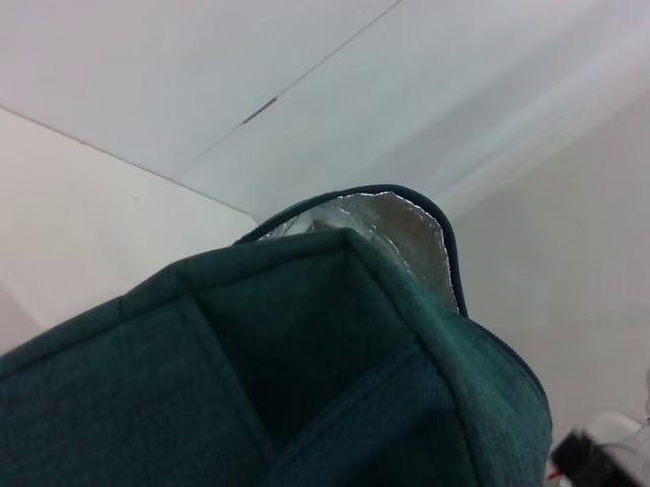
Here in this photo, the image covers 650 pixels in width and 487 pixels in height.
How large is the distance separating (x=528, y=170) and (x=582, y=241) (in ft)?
0.763

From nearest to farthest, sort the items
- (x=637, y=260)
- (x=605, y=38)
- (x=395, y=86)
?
(x=395, y=86), (x=605, y=38), (x=637, y=260)

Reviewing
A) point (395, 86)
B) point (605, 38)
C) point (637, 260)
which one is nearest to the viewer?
point (395, 86)

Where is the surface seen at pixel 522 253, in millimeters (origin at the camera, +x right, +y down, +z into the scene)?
(544, 18, 1659)

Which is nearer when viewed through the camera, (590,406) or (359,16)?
(359,16)

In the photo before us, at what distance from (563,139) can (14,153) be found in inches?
54.53

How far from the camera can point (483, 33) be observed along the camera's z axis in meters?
0.759

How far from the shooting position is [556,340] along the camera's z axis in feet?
5.374

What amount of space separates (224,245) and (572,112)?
36.57 inches

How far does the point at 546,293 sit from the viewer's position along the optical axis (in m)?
1.646

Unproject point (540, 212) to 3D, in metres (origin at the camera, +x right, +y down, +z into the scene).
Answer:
(0.591, -0.090, 1.654)

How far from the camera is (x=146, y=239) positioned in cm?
54.7

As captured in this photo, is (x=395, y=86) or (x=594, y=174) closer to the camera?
(x=395, y=86)

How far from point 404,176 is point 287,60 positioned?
53.4 cm

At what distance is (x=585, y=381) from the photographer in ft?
5.322

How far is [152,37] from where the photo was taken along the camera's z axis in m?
0.470

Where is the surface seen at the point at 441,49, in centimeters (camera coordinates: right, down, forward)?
(14.5, -23.3, 73.4)

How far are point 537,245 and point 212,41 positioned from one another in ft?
4.382

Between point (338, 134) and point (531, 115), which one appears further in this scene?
point (531, 115)

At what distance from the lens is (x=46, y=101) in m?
0.474

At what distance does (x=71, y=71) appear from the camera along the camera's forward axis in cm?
45.9

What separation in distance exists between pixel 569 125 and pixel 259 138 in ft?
3.269

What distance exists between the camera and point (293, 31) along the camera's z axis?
0.553m
